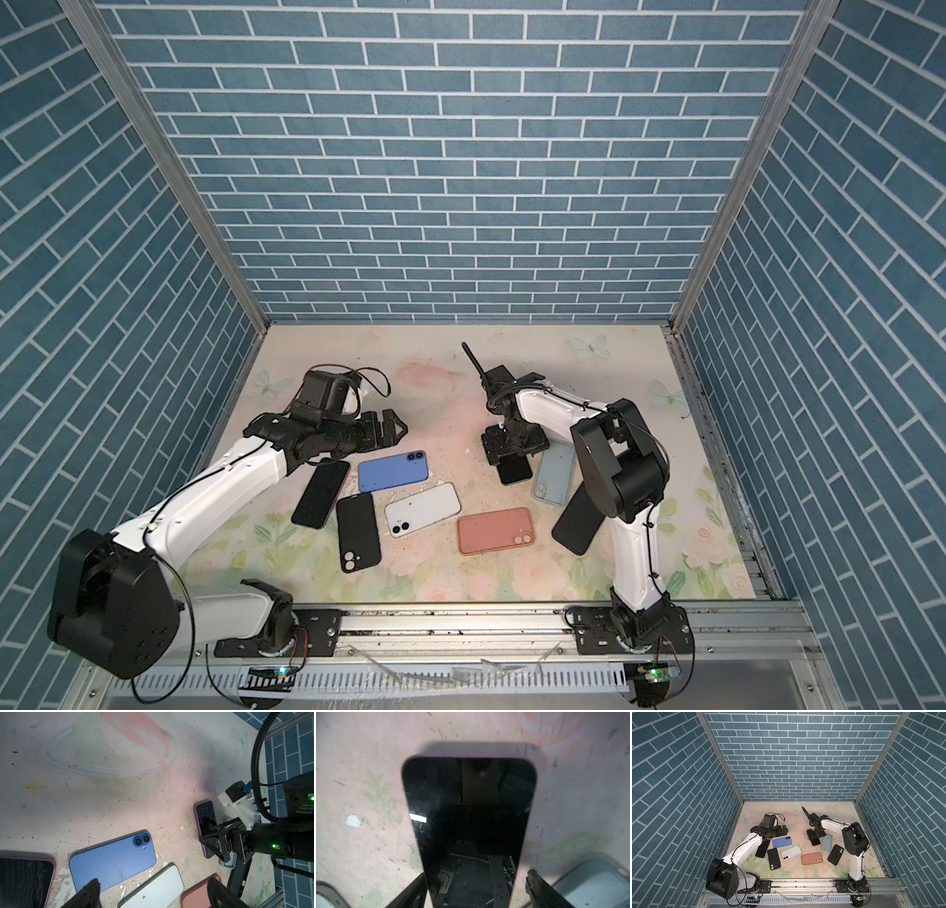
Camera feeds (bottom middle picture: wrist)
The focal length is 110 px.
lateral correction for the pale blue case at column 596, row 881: Right 102 millimeters
